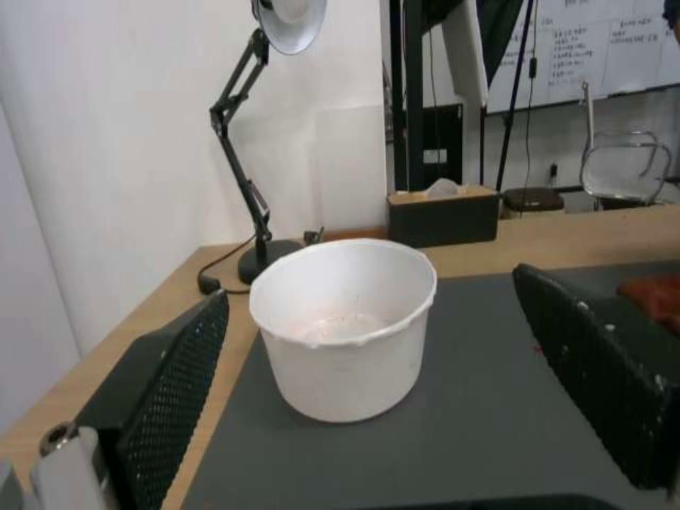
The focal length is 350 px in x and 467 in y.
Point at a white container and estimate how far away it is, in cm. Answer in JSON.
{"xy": [338, 309], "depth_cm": 55.2}
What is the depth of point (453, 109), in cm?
247.8
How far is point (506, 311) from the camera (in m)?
0.549
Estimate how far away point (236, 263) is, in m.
0.798
